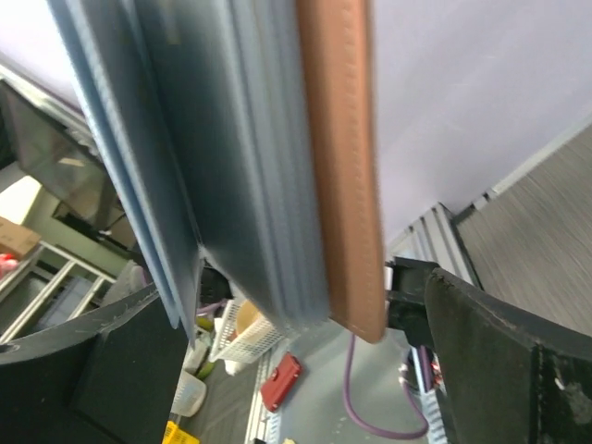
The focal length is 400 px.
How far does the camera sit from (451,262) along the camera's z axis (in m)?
0.637

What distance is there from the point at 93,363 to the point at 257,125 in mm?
58

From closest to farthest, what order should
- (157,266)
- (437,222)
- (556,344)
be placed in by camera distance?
(556,344), (157,266), (437,222)

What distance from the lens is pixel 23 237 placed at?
3761 mm

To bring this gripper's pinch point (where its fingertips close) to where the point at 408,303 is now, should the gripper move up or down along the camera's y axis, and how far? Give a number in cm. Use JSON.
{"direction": "down", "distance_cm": 7.3}

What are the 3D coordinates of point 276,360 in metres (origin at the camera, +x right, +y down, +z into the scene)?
(-0.046, 0.327, 0.944)

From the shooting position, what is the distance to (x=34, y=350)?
74mm

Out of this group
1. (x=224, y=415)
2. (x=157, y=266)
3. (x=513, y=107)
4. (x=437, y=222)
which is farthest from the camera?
(x=224, y=415)

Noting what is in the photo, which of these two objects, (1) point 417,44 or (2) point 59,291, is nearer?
(1) point 417,44

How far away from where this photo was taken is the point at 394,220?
2.634 ft

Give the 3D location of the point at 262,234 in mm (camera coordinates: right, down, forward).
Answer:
(-8, 3, 95)

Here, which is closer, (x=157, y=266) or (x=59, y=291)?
(x=157, y=266)

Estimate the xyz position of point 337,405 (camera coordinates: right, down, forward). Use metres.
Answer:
(0.070, 0.309, 0.664)

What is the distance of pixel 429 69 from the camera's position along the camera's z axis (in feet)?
2.070

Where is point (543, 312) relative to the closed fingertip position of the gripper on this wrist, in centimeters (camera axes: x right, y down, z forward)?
(28.7, 8.7, 30.4)

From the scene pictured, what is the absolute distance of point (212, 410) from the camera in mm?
3189

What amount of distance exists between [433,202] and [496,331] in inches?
28.32

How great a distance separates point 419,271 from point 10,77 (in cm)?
71.9

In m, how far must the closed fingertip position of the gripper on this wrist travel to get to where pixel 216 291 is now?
0.364

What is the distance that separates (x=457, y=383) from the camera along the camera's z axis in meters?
0.112

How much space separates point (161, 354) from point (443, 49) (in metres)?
0.643

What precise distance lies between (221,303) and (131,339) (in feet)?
1.405

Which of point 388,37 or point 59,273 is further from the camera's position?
point 59,273

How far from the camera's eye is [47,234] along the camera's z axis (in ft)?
12.943

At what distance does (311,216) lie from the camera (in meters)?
0.096

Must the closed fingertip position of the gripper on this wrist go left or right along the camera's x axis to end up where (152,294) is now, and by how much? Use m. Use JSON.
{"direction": "left", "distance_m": 0.046}

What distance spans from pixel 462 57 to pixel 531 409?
2.143 ft
